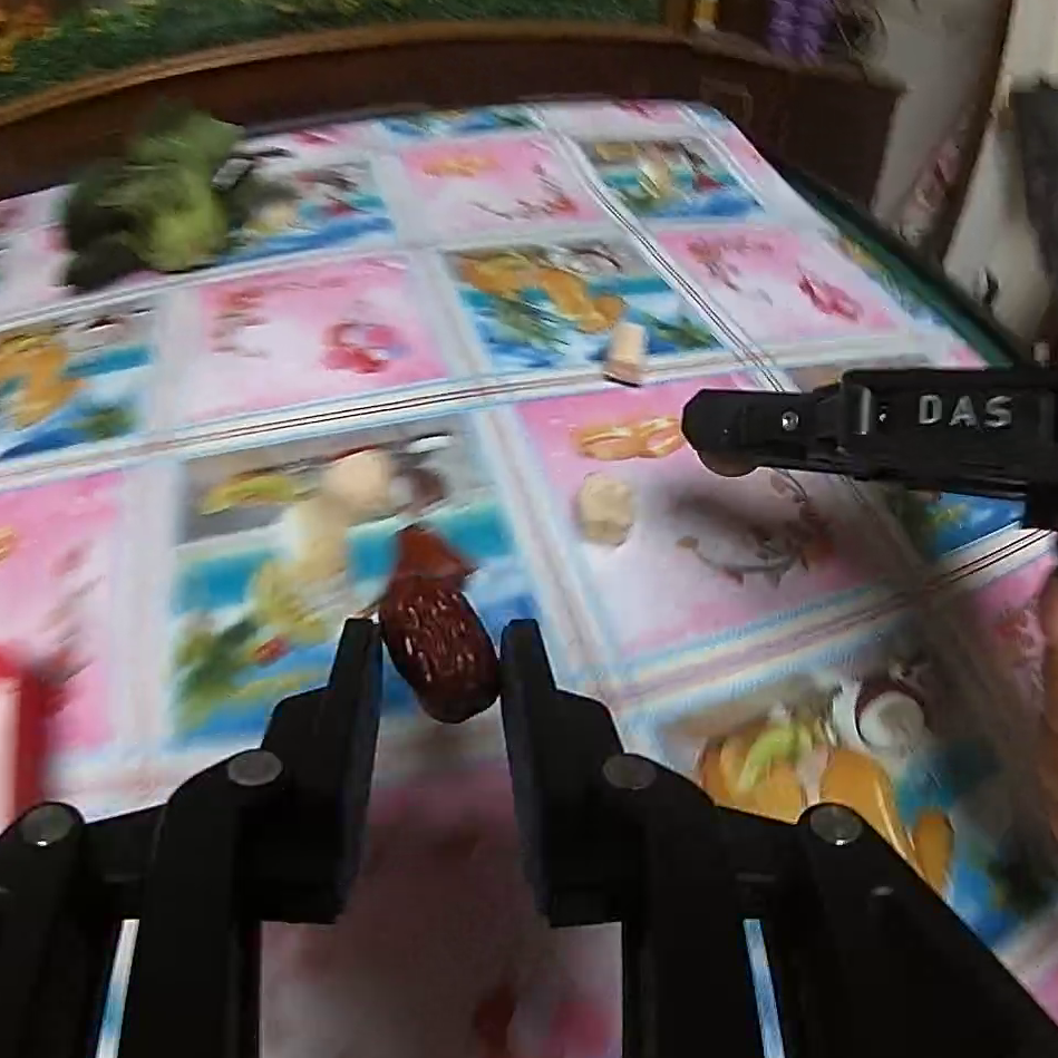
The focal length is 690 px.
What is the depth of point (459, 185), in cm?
45.6
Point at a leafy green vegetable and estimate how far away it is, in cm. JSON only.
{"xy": [159, 205], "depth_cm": 34.7}
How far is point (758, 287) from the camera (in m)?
0.371
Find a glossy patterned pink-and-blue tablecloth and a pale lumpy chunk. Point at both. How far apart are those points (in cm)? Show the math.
Glossy patterned pink-and-blue tablecloth: at (332, 361), depth ~ 31.6 cm
Pale lumpy chunk: at (608, 508), depth ~ 23.8 cm
Offset in the image plane ~ 12.7 cm
Depth offset = 31.6 - 23.8 = 7.8 cm
Straight-line distance = sqrt(offset in the image plane**2 + depth offset**2) = sqrt(12.7**2 + 7.8**2) = 14.9 cm
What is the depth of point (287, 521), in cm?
24.9
